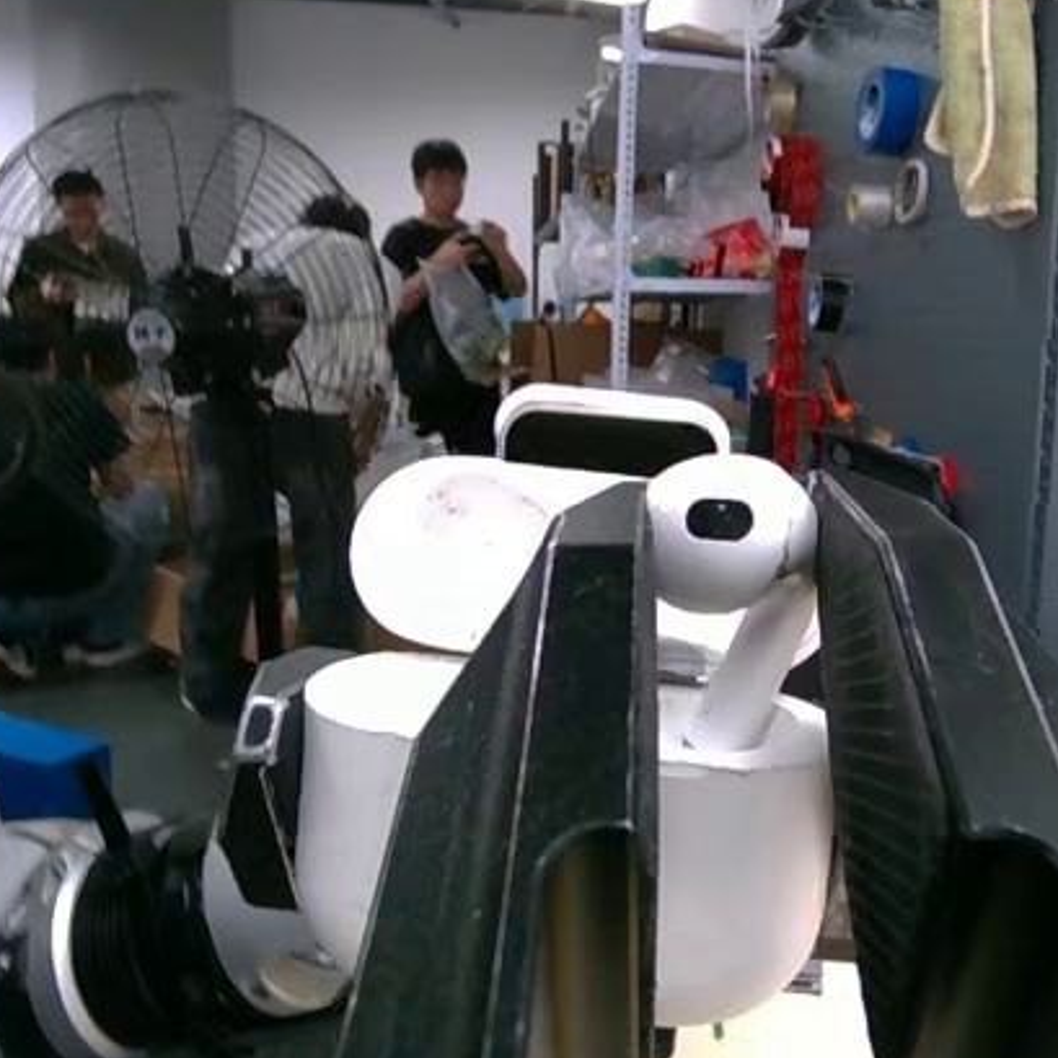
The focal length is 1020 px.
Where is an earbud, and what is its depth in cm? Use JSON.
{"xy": [728, 534], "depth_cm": 9.5}
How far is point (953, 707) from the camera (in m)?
0.062
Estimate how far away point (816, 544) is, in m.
0.095
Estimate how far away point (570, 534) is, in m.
0.080
